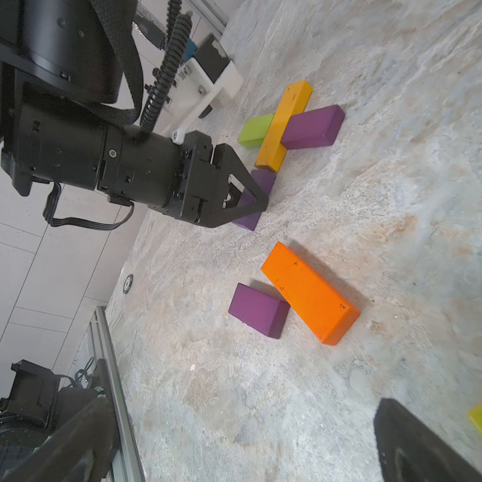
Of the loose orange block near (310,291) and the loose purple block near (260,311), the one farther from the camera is the loose purple block.
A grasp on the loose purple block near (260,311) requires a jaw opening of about 3.0cm.
